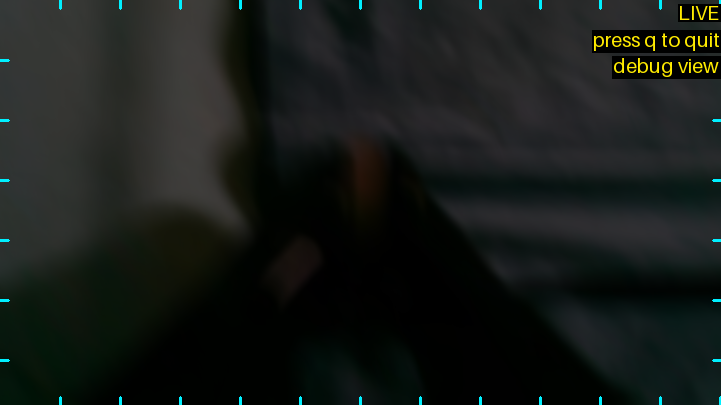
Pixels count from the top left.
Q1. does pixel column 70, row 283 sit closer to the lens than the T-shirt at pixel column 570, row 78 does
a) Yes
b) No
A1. a

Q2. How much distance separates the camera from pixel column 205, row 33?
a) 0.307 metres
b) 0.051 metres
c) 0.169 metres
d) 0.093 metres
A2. c

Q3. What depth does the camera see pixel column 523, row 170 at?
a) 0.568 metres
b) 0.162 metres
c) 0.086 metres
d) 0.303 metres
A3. b

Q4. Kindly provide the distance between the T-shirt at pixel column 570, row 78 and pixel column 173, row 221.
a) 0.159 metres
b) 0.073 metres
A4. a

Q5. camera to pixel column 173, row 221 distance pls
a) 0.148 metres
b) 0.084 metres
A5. a

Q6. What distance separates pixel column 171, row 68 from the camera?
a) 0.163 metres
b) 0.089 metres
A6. a

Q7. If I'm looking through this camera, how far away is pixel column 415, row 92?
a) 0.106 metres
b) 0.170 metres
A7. b

